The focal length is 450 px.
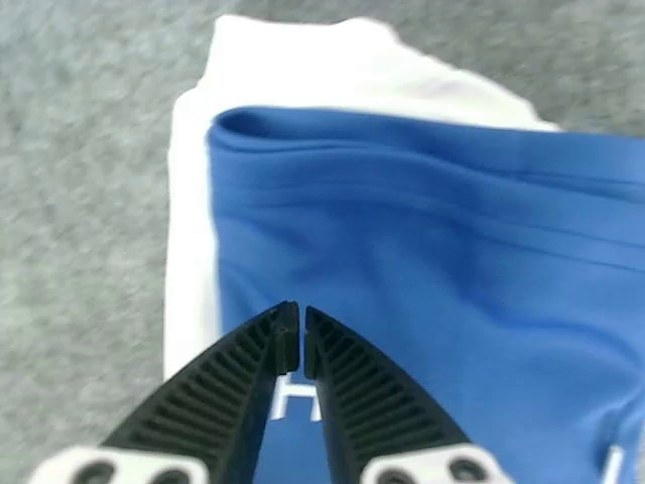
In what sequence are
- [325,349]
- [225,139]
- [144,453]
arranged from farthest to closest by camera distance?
[225,139] > [325,349] > [144,453]

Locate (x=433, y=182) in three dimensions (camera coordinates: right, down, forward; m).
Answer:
(0.032, -0.019, 0.142)

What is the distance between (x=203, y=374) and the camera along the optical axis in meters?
0.099

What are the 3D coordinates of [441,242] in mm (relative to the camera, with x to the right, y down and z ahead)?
(35, 0, 146)

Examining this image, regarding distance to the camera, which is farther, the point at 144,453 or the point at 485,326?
the point at 485,326

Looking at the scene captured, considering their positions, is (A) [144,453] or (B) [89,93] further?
(B) [89,93]

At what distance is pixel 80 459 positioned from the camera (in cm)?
7.1

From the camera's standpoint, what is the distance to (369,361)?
10.7 cm

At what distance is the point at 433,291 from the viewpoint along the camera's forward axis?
148mm

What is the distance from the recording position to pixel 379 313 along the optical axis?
14.7 centimetres

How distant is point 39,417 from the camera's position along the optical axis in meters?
0.175

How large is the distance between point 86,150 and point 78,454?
11.2cm

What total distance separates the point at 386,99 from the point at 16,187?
12.8cm

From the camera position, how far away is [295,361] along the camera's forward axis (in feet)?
0.406

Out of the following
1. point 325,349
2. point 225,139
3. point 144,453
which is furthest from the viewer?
point 225,139

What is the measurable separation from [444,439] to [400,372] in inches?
0.82

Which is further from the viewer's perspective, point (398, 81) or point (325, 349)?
point (398, 81)

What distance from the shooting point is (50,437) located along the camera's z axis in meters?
0.177

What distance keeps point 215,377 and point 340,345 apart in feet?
0.103

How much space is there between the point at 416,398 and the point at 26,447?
0.169 metres

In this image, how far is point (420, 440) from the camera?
0.273 ft

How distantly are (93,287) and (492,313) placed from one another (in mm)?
139

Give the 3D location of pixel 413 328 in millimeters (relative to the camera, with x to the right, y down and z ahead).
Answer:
(27, 28, 148)
